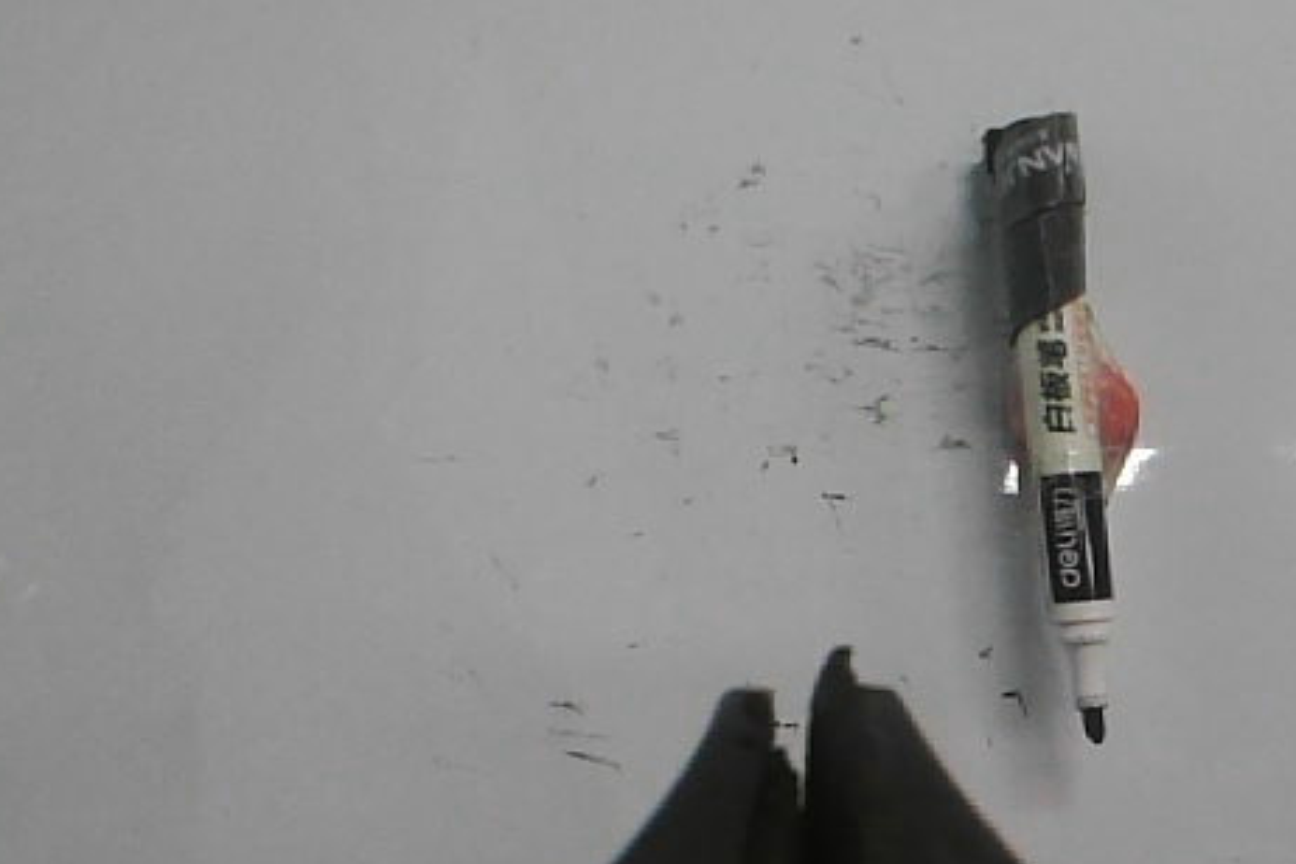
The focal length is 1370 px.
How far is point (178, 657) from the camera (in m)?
0.33
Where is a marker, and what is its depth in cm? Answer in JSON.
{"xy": [1033, 155], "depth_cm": 30.3}
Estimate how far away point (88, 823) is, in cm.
33.2
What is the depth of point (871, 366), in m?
0.33
